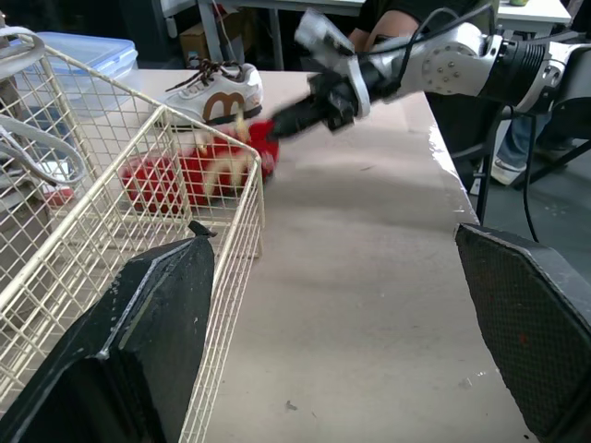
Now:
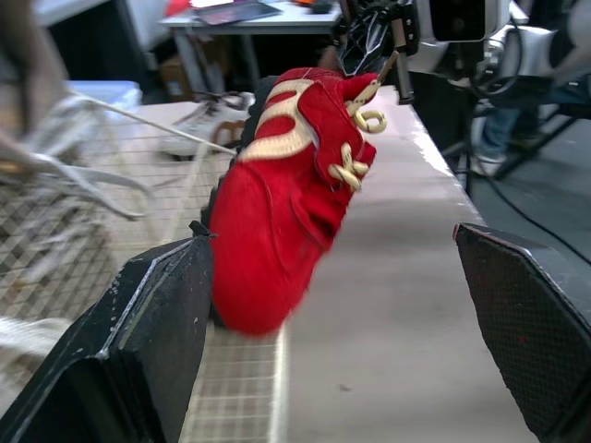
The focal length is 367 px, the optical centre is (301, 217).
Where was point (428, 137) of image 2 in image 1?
[439, 133]
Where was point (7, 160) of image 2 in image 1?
out of view
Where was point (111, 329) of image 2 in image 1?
on the gripper
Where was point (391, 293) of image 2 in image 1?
[365, 301]
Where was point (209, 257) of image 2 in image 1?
on the gripper
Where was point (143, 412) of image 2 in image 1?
on the gripper
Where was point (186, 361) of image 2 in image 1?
on the gripper
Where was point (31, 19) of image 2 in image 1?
out of view
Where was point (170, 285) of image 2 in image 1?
on the gripper
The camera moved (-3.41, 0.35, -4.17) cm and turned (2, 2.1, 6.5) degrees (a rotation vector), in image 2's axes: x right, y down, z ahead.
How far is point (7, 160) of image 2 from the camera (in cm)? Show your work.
Same point in image 1: out of view, so can't triangulate
Depth ~ 17.3 cm
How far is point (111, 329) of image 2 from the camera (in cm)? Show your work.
Same point in image 1: it moves with the camera, so can't triangulate
Depth ~ 5.8 cm
